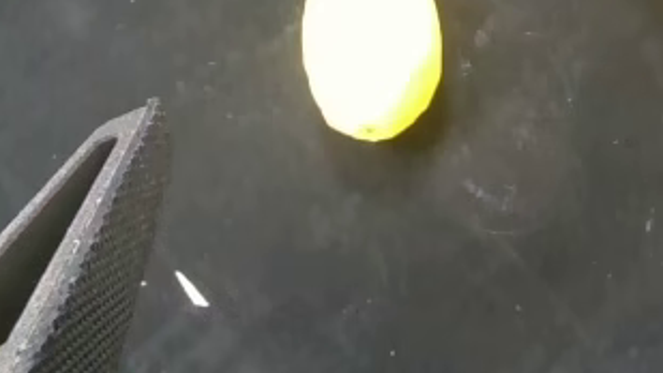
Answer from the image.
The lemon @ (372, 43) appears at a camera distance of 29 cm.
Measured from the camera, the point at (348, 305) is 31 cm away.
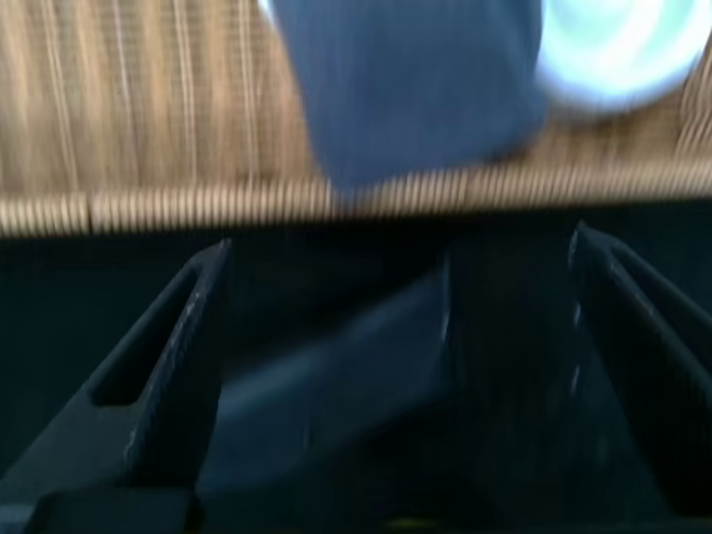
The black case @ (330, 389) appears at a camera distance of 21 cm.
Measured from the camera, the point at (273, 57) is 21 cm away.
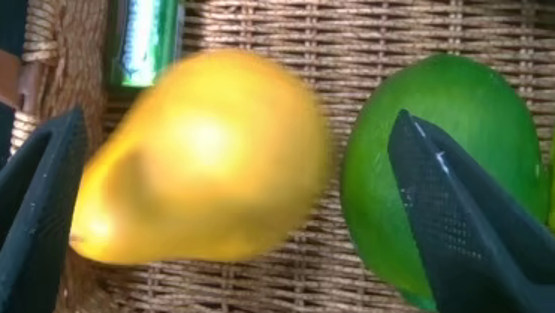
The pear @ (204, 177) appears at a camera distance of 14 cm.
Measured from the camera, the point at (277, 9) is 21 cm away.
